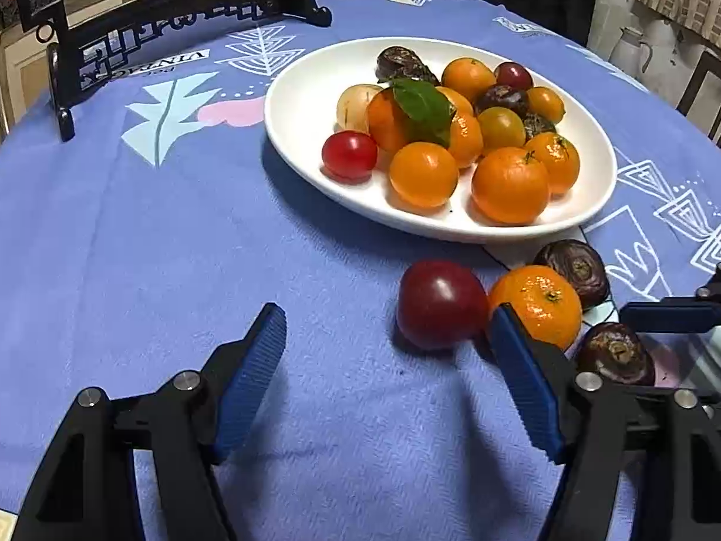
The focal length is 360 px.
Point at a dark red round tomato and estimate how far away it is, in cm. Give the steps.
Pixel: (442, 302)
Edges: (442, 260), (442, 351)
Size in the image = 351 - 260 = 91 px
Physical size ≈ 3.7 cm
Depth = focal length × physical size / size in the image = 360 × 3.7 / 91 = 14.6 cm
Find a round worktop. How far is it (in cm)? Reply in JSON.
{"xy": [98, 243], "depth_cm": 16.9}
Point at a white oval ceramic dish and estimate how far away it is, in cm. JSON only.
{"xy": [305, 107], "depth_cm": 25.4}
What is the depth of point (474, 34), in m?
0.475
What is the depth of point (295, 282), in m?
0.170
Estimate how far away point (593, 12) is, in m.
1.336
